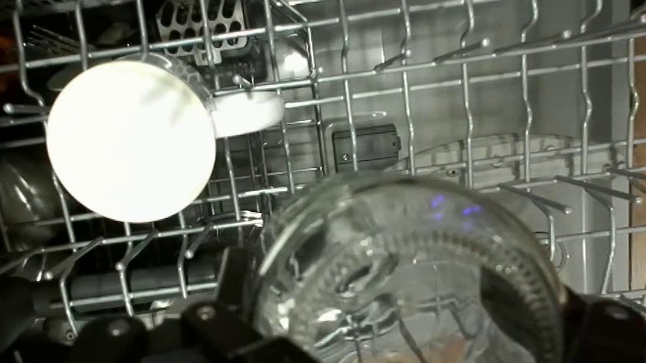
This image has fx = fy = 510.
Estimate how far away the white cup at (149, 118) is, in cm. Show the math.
True size ≈ 7.4 cm
Edge pixels: (99, 64), (207, 180)
Size in pixels = √((207 - 99)² + (180 - 64)²) = 158 px
Distance from the camera = focal length · true size / size in pixels = 510 · 7.4 / 158 = 23.9 cm
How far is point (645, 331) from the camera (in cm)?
11.3
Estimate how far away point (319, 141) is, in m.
0.746
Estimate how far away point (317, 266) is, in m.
0.150
